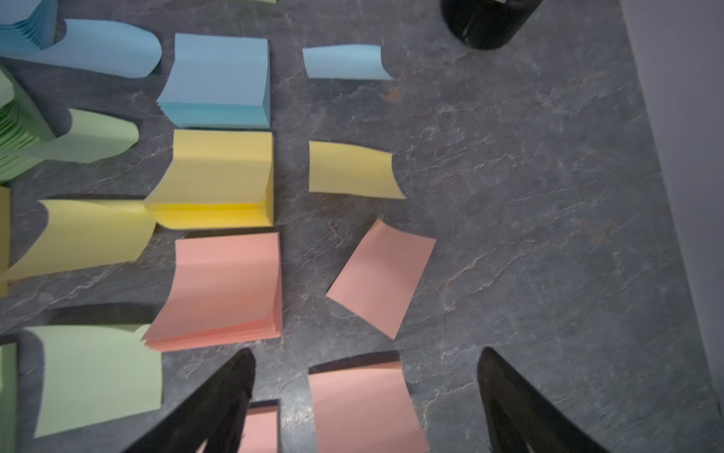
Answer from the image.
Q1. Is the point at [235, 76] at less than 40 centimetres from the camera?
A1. yes

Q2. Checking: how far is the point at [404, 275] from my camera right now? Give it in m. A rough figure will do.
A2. 0.21 metres

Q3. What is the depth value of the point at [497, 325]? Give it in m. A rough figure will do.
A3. 0.23 metres

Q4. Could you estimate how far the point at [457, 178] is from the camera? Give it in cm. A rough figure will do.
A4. 25 centimetres

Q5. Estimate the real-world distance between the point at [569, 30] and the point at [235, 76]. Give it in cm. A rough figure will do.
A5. 37 centimetres

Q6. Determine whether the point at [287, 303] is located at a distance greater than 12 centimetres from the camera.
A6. yes

